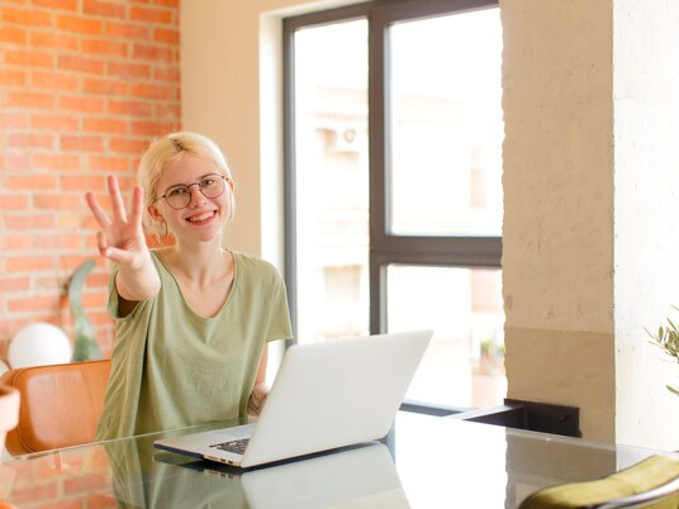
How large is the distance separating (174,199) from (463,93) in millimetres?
1871

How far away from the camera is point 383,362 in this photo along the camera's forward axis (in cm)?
181

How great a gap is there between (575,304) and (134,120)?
2.47 meters

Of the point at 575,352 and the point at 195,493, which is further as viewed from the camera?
the point at 575,352

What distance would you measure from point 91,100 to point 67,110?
125mm

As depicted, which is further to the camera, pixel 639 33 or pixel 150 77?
pixel 150 77

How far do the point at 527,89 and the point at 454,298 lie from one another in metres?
1.52

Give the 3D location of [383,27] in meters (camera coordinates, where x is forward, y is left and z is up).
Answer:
(3.99, -0.17, 0.88)

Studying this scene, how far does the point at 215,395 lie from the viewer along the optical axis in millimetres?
2307

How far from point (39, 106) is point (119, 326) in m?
2.12

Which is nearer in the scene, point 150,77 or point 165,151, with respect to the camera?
point 165,151

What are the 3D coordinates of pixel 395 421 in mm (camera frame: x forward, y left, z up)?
(2162, -118, -350)

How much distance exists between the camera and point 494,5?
365 cm

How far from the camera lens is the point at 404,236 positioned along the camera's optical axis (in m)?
3.97

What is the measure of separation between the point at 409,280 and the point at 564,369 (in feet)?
4.91

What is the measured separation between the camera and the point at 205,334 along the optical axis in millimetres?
2308

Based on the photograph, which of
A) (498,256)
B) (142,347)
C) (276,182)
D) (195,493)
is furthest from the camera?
(276,182)

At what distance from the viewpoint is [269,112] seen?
14.2 feet

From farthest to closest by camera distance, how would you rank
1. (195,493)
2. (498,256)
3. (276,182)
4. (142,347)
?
(276,182) > (498,256) > (142,347) > (195,493)

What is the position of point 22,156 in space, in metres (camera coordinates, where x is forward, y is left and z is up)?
(4.07, 1.25, 0.39)

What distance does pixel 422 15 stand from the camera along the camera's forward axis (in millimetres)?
3870

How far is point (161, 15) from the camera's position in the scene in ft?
14.9

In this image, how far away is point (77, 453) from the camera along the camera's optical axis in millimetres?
1862
